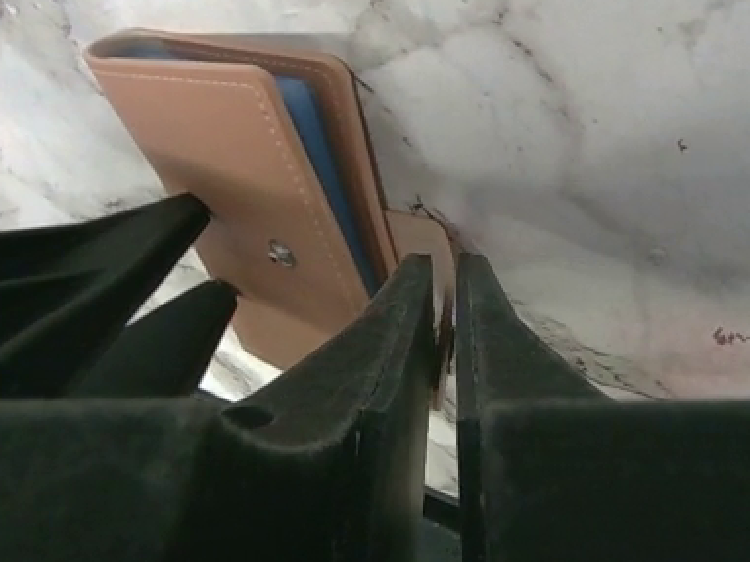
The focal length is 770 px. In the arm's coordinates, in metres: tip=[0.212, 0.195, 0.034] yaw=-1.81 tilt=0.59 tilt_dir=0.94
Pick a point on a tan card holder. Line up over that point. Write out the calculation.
Tan card holder: pixel (200, 102)
Spot straight below the gripper: (502, 209)
Error right in the picture ~ -0.064 m
Error up in the picture ~ 0.017 m
Picture right, in the arm's axes = (cos(yaw), sin(yaw)) = (cos(-1.81), sin(-1.81)) = (-0.237, -0.972)
Picture up, in the arm's axes = (-sin(yaw), cos(yaw)) = (0.972, -0.237)
Move = error right * picture right + error up * picture up = -0.064 * (-0.237, -0.972) + 0.017 * (0.972, -0.237) = (0.032, 0.058) m
Goal = tip + move = (0.212, 0.195) + (0.032, 0.058) = (0.244, 0.253) m
Length of the move = sqrt(0.032**2 + 0.058**2) = 0.066 m
Already lined up (within 0.02 m)? 0.066 >= 0.02, so no
